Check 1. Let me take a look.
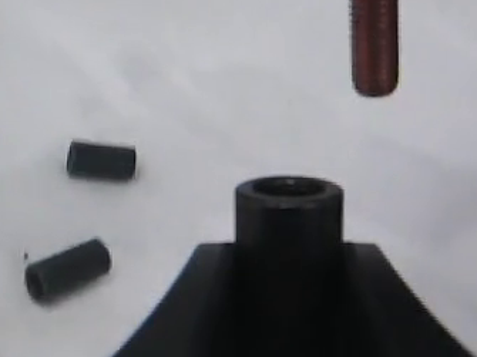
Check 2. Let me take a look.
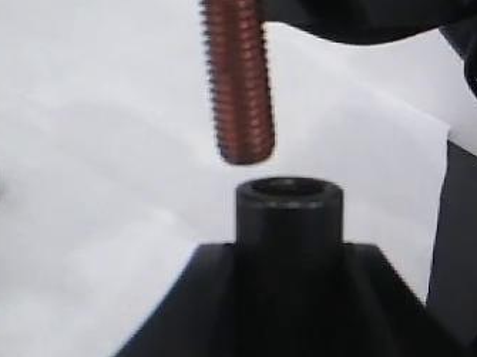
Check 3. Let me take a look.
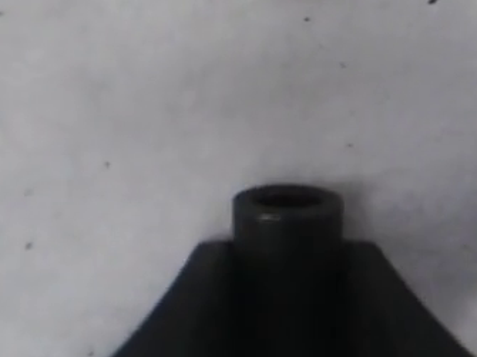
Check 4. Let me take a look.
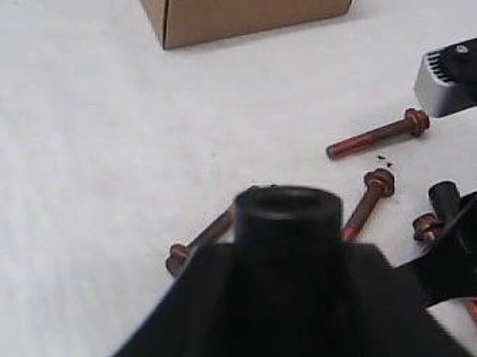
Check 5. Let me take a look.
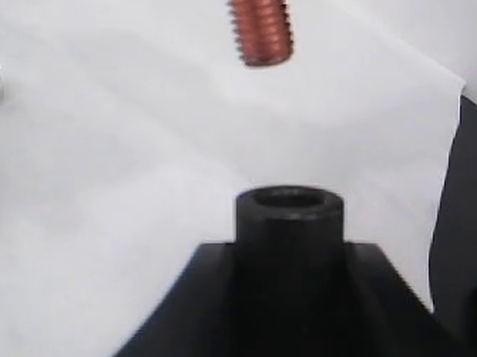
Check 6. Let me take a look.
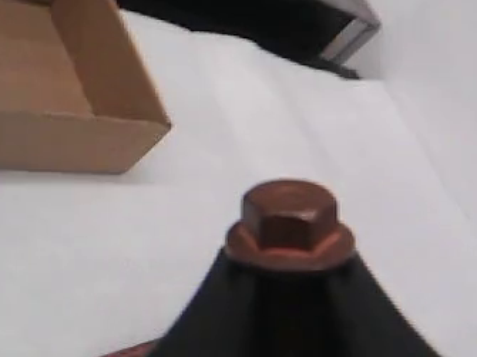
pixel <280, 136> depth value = 62.9cm.
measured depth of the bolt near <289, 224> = 10.5cm.
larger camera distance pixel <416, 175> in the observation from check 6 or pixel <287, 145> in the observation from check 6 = Pixel <416, 175> in the observation from check 6.
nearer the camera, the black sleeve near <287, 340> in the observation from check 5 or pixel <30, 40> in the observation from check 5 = The black sleeve near <287, 340> in the observation from check 5.
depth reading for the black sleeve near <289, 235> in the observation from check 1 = 10.6cm.
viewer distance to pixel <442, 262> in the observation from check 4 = 30.5cm.
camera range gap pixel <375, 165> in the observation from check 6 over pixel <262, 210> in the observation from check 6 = 63.7cm.
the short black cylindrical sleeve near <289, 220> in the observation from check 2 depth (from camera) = 10.5cm.
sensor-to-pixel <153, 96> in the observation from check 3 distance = 11.5cm.
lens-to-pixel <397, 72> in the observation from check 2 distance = 69.9cm.
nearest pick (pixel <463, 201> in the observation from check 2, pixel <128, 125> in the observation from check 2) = Pixel <128, 125> in the observation from check 2.
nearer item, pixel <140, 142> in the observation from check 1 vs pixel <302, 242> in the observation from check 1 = Pixel <302, 242> in the observation from check 1.
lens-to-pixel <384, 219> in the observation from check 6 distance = 67.6cm.
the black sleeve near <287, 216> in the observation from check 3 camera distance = 10.4cm.
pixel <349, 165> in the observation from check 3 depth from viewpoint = 11.9cm.
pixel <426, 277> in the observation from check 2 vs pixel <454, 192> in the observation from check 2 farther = Pixel <454, 192> in the observation from check 2.
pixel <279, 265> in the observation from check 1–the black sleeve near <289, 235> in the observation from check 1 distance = 0.5cm.
